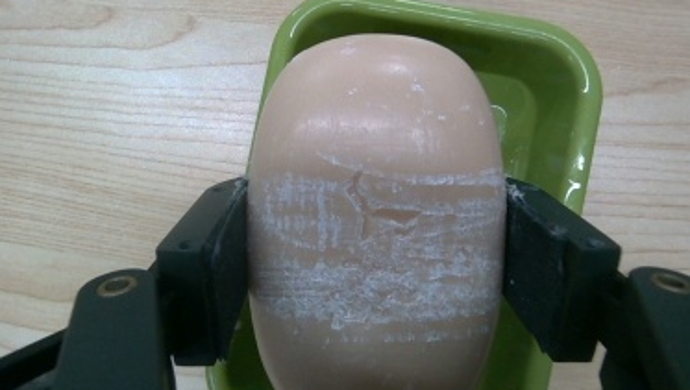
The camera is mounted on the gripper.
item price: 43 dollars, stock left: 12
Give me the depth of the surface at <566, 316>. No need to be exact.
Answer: 7 centimetres.
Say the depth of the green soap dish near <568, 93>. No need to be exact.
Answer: 11 centimetres.
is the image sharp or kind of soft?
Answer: a bit soft and grainy
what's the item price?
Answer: the item price is 43 dollars.
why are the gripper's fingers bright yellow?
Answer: they're not, they're dark, almost black
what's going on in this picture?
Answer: a gripper's two dark jaws are on either side of a smooth, pinkish-beige rounded object with white scuff marks, above a green tray on a light wood-look surface.
